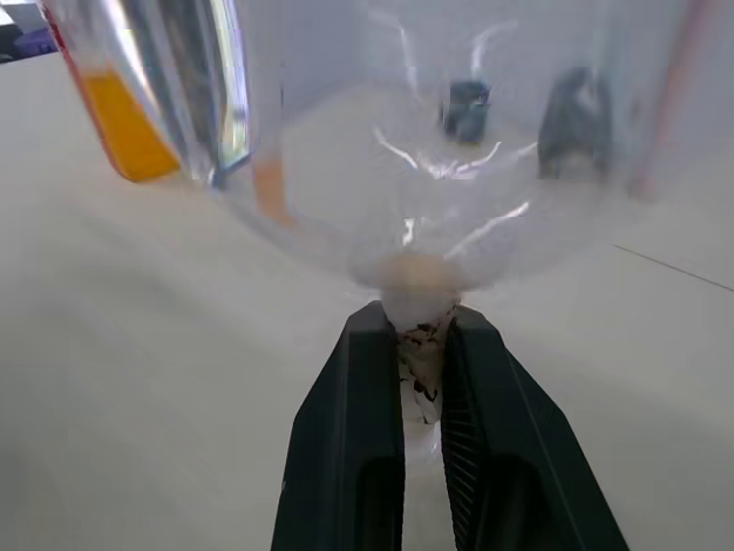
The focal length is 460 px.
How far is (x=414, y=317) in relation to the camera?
0.262ft

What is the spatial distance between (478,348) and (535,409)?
0.042ft

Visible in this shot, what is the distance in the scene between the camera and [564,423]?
0.07 m

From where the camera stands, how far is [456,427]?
73mm

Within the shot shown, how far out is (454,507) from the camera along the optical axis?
7.7cm

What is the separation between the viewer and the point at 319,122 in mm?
160

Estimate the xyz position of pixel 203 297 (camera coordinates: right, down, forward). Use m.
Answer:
(-0.069, 0.009, 0.193)

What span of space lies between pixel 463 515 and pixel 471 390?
0.064 feet

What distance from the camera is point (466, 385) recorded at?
6.9cm

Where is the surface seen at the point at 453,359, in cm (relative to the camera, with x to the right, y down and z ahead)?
(1.4, 1.4, 7.7)

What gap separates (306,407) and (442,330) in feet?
0.09

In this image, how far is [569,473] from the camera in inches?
2.40

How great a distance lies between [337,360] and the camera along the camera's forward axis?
74mm

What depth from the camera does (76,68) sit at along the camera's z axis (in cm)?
23.5

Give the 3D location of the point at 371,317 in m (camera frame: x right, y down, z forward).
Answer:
(0.001, 0.007, 0.083)
